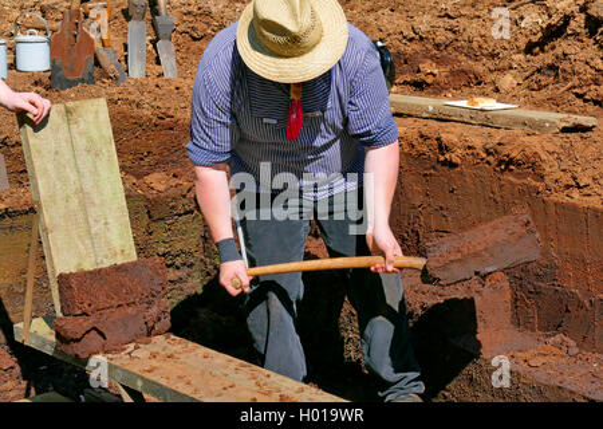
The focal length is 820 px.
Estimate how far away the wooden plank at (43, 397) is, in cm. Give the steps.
Edges: (14, 401), (73, 401)
Real span ≈ 33.3 cm
Span in pixels = 73 - 14 = 59 px
Depth = focal length * real span / span in pixels = 820 * 33.3 / 59 = 462.8 cm
